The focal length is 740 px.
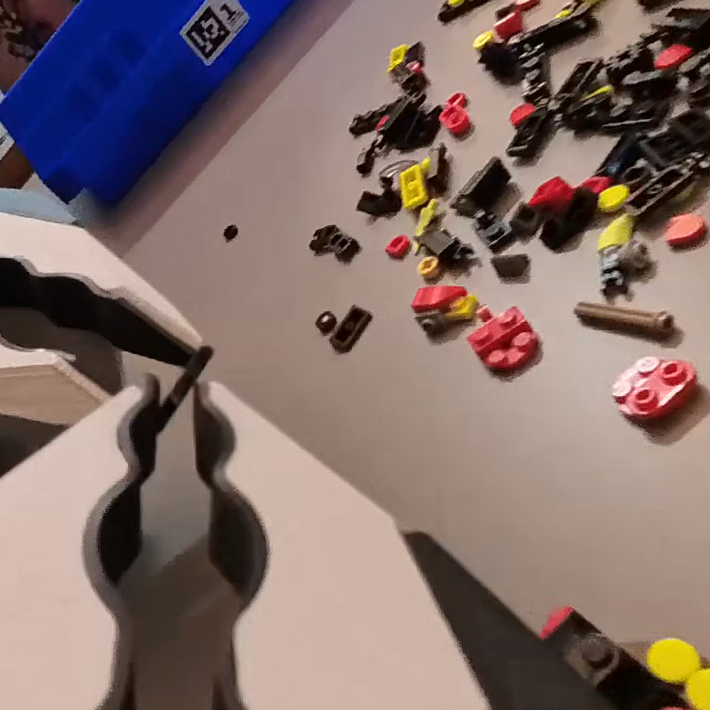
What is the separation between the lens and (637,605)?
168 millimetres

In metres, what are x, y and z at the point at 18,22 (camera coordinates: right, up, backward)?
(-0.247, 0.239, -0.526)

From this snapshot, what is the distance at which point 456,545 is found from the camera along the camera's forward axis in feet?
0.66

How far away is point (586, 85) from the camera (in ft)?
0.92

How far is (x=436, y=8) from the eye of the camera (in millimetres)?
394

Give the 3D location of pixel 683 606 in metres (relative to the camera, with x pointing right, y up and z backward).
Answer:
(0.063, -0.052, -0.163)

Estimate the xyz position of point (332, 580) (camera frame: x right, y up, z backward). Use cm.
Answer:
(-0.3, -2.7, -8.5)

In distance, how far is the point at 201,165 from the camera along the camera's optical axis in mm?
471

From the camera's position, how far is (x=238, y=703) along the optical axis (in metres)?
0.07

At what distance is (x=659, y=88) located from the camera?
259 millimetres

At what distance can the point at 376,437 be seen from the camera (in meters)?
0.24

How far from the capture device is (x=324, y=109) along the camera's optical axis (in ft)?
1.33
